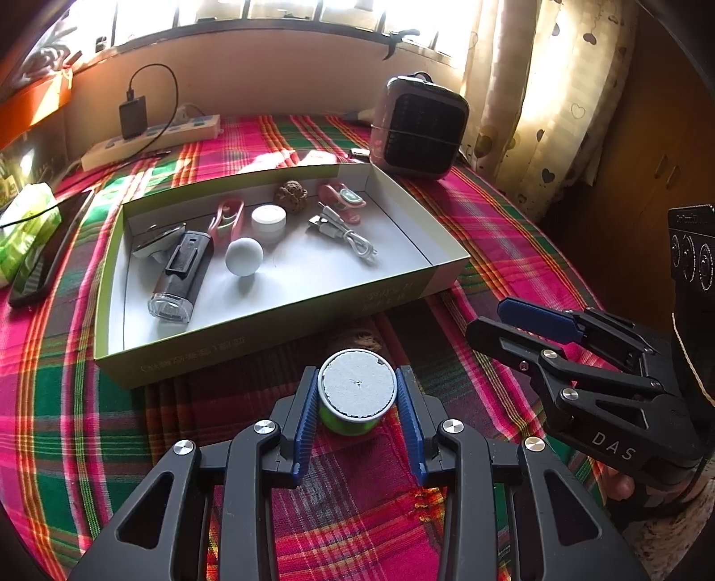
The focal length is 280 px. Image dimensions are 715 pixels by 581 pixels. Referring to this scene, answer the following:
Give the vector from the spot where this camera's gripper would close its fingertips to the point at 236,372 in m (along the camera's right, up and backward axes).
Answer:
(-0.066, -0.003, -0.008)

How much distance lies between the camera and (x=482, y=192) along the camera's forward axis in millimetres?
381

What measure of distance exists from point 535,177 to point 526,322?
0.834 meters

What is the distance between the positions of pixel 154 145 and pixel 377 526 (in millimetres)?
507

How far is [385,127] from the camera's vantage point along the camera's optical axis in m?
0.276

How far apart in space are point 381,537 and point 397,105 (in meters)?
0.375

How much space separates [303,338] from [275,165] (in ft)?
0.770

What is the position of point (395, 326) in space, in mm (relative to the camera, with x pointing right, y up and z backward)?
(25, -15, -181)

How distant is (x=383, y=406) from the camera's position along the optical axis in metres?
0.103

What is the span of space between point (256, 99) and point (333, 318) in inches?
20.26

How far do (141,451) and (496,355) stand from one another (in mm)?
191

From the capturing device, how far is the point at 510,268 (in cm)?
25.9

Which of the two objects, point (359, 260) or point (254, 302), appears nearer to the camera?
point (254, 302)

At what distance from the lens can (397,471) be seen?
4.82 inches

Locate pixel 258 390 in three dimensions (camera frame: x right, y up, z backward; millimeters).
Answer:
(-53, -46, -135)

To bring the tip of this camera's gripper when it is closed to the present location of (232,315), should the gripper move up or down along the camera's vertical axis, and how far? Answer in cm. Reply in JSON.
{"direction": "up", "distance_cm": 2.7}

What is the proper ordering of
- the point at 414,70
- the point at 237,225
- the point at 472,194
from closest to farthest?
the point at 237,225 → the point at 472,194 → the point at 414,70

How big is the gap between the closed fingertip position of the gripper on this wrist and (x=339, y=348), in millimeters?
17

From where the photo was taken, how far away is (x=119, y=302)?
0.428ft

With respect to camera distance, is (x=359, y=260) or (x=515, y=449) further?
(x=359, y=260)

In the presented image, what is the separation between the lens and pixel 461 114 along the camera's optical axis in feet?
0.863

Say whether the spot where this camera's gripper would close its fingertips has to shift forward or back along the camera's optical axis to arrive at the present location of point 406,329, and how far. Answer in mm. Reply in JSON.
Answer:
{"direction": "forward", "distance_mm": 52}

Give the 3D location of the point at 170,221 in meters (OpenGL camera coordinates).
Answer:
(-0.160, 0.070, -0.189)

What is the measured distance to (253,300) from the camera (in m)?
0.168

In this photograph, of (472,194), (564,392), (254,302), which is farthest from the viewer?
(472,194)

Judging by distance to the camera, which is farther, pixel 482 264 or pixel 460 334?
pixel 482 264

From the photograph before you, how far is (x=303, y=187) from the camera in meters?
0.238
